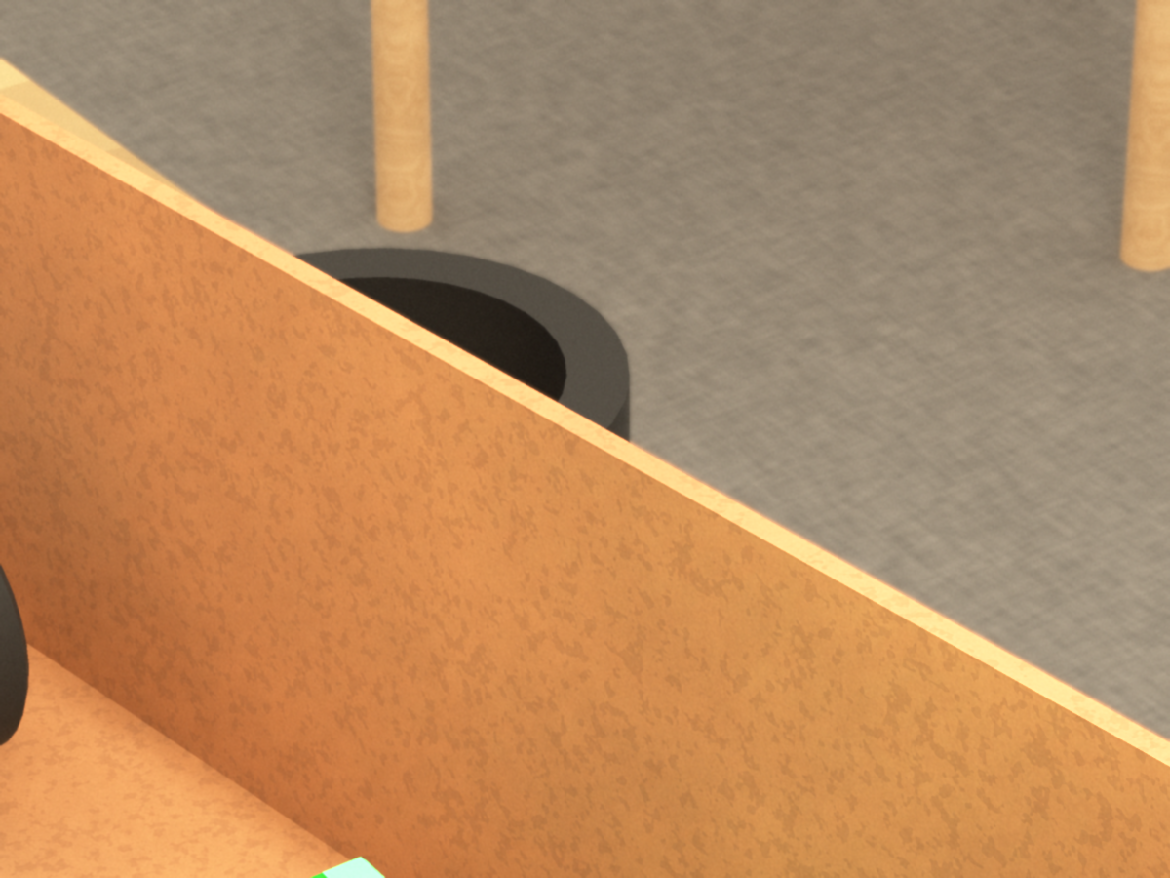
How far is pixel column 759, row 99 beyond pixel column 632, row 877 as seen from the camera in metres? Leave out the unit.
1.76
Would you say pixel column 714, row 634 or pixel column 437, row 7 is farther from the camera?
pixel column 437, row 7
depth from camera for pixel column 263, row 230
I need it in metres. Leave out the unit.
2.43
